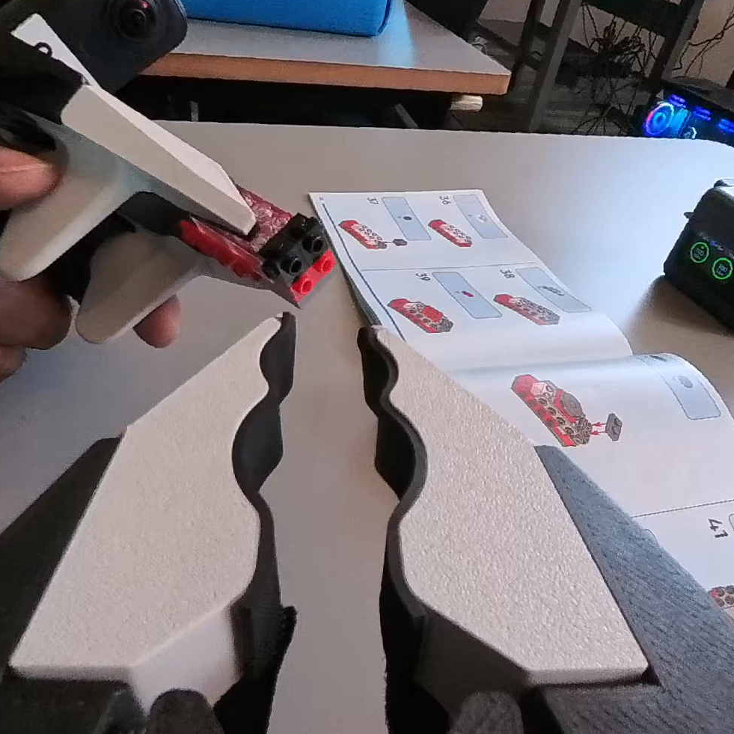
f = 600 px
From where the picture was taken, the spot at pixel (446, 406) is about 106 mm away.
The segment joining the spot at pixel (378, 666) and the spot at pixel (239, 521) has a length of 123 mm.
The depth at the spot at pixel (58, 598) is 68 mm.
